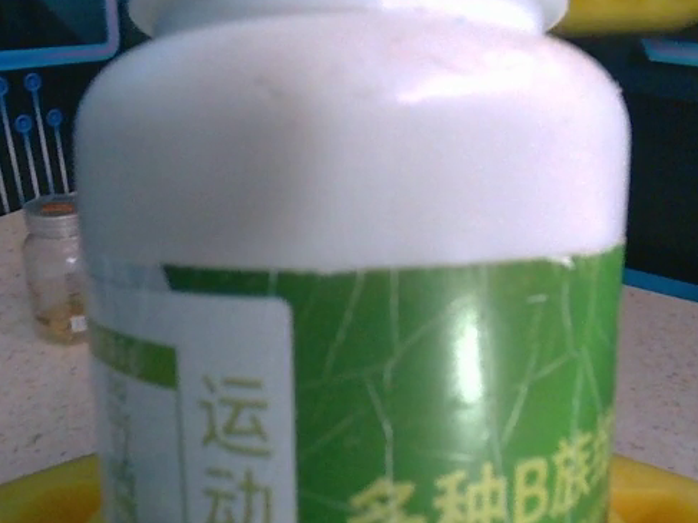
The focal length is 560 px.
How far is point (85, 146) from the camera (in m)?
0.050
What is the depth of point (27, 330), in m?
0.394
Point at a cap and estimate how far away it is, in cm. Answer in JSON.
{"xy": [52, 217], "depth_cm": 34.6}
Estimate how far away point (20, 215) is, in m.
0.565
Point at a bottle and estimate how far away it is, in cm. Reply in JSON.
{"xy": [354, 176], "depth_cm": 4.2}
